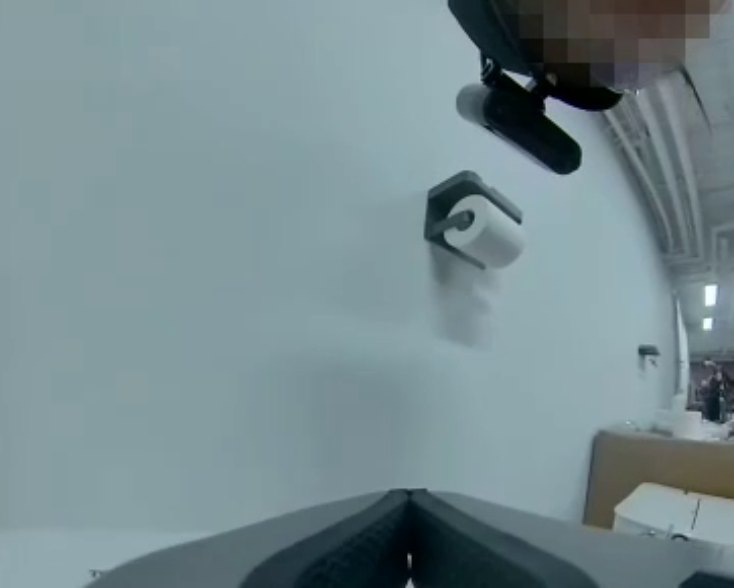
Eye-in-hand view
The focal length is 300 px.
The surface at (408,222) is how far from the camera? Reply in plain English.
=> Roughly 0.504 m from the viewpoint.
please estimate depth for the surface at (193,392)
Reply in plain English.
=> Close to 0.296 m.
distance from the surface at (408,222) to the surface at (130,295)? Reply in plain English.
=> The distance is about 0.398 m.
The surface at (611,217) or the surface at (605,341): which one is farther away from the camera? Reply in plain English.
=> The surface at (611,217) is deeper.
